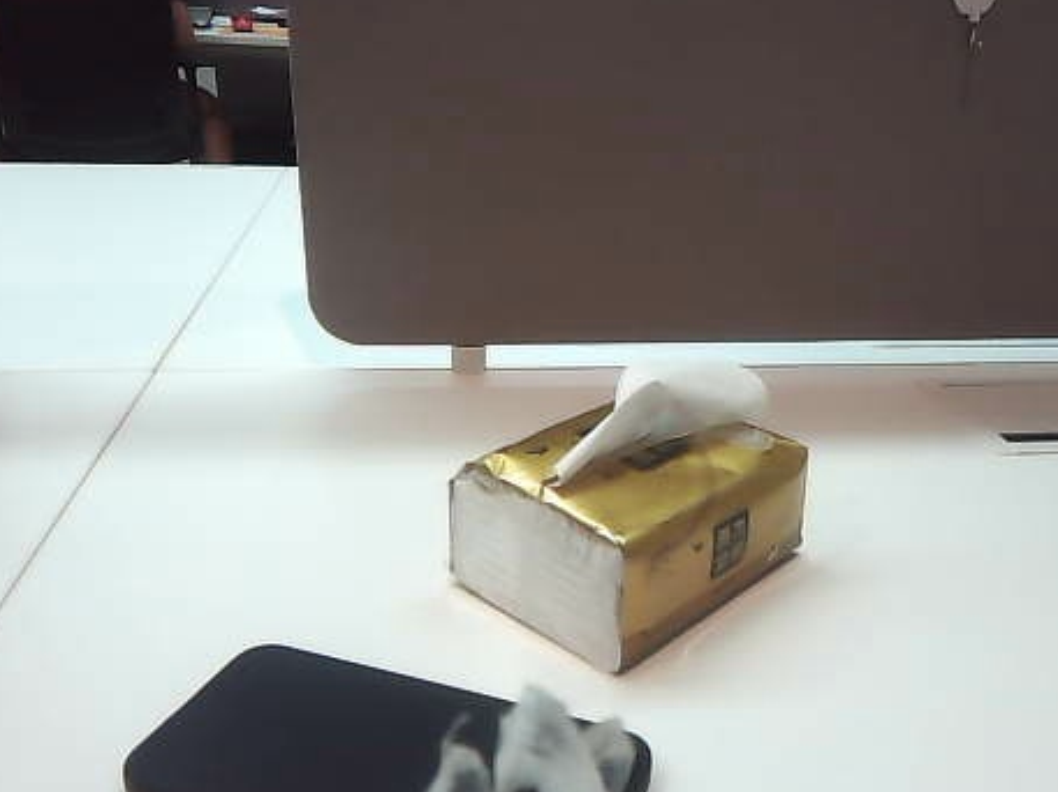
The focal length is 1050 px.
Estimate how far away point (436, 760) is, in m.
0.348
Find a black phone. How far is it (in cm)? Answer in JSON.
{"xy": [302, 753], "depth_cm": 34.8}
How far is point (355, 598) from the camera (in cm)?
45.3
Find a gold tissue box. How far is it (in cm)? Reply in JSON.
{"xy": [610, 561], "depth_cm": 39.4}
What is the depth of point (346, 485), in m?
0.550
